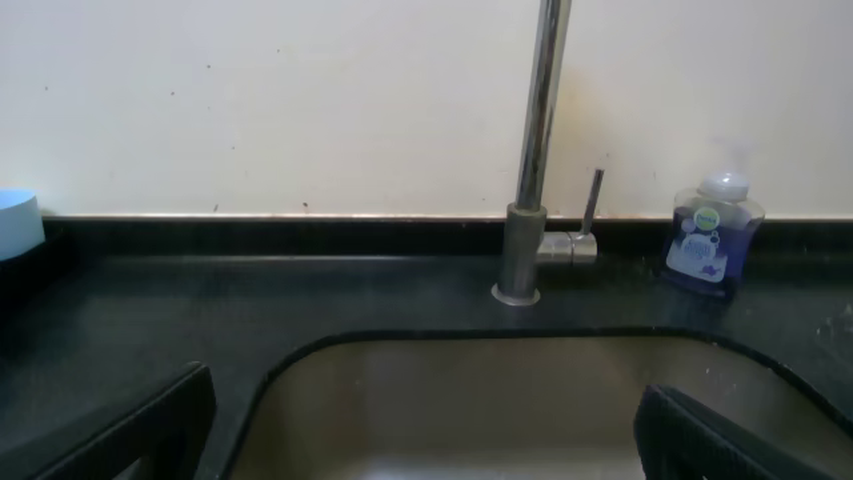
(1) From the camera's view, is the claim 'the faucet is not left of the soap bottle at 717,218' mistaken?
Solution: Yes.
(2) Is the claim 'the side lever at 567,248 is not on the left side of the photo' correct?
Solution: Yes.
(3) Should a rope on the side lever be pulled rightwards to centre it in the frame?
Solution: No.
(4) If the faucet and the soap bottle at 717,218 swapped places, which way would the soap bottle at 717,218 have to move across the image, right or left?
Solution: Left.
